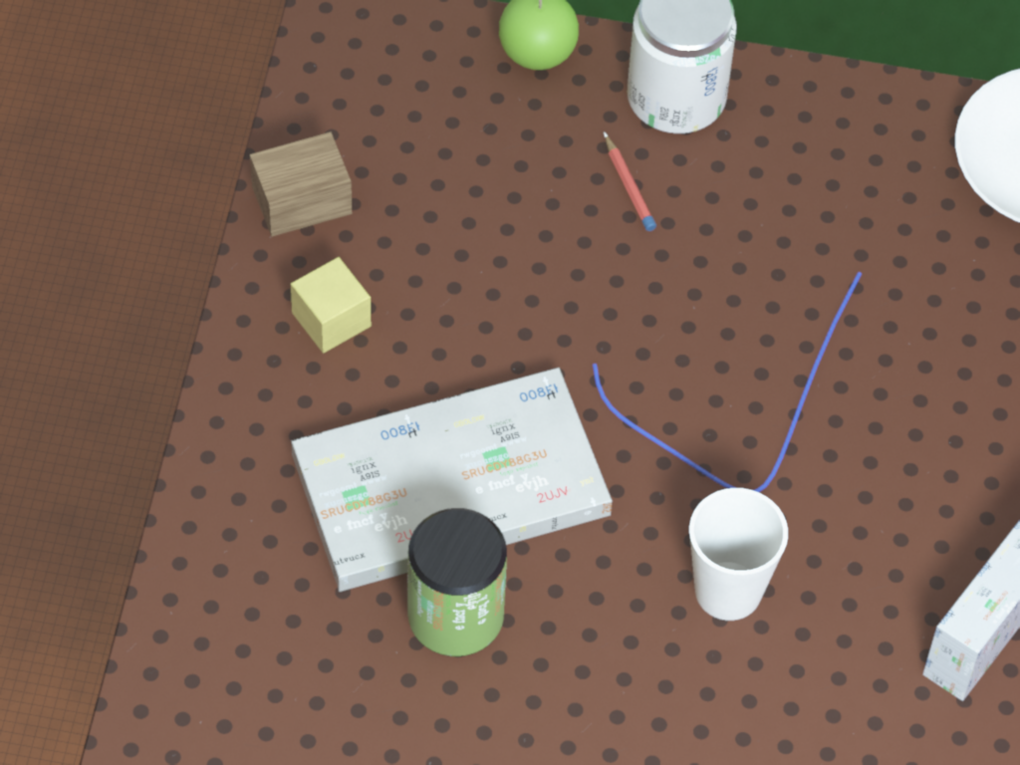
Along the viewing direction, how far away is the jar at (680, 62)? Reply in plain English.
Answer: It's about 9.2 ft away.
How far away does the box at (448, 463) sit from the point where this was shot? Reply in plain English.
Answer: It's about 8.9 ft away.
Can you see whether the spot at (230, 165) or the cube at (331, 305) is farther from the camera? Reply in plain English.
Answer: It's the spot at (230, 165).
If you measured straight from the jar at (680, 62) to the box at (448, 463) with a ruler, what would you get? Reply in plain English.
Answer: My estimate is 1.3 ft.
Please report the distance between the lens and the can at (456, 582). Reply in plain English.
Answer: Close to 8.4 ft.
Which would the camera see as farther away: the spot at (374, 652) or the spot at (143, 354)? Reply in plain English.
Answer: Farther: the spot at (143, 354)
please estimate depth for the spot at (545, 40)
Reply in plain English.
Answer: 9.5 ft, roughly.
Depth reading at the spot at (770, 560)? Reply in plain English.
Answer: The depth is 8.6 ft.
